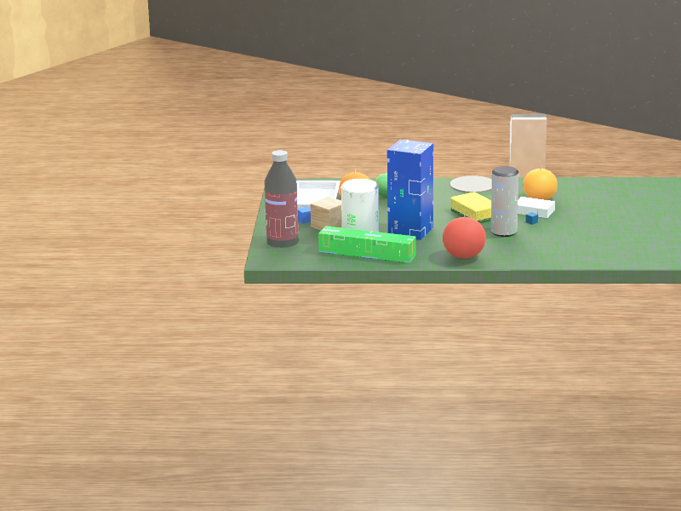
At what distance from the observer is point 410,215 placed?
322.4 cm

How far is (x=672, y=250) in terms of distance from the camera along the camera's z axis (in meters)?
3.160

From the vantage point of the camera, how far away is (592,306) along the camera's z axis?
4.504 m

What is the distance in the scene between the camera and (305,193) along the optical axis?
3.483 metres

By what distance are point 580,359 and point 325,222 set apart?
1.179 metres

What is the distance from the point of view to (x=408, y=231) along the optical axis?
3.239 m

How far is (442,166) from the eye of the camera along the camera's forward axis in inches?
220.22

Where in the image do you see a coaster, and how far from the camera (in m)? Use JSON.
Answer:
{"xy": [472, 184], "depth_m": 3.515}

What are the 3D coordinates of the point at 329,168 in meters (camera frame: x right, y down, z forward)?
(-0.037, -0.301, 5.599)

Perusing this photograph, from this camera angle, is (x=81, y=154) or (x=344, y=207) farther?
(x=81, y=154)

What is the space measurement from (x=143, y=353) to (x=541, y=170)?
4.456ft

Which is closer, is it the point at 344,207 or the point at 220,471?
the point at 344,207

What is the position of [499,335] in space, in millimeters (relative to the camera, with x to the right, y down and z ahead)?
(425, 215, 4338)

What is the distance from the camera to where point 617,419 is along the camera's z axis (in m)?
3.898

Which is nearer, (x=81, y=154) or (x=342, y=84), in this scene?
(x=81, y=154)

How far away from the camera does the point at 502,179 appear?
319.3 cm

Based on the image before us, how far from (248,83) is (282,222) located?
3.443 m

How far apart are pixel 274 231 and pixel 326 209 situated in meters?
0.126

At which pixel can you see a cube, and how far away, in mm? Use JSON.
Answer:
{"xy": [326, 213], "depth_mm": 3265}
